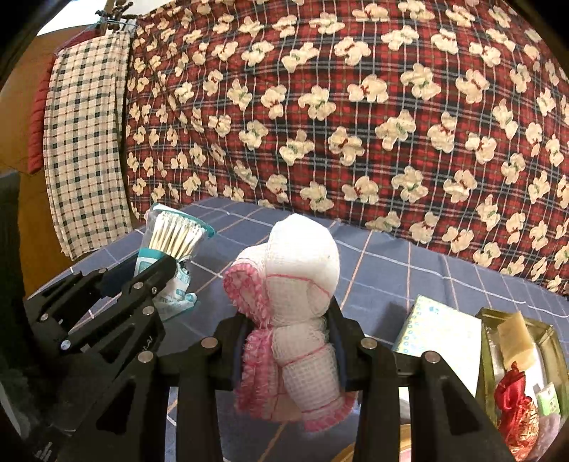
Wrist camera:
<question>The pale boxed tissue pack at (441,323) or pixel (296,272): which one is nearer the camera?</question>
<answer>pixel (296,272)</answer>
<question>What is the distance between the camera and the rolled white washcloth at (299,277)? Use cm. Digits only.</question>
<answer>8.9</answer>
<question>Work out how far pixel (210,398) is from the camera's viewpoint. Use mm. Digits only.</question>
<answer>51</answer>
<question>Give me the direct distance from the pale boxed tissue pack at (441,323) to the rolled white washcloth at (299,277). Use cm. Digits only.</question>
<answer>17.3</answer>
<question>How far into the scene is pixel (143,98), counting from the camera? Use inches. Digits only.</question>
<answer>21.3</answer>
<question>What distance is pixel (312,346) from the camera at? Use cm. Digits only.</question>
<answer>7.8</answer>
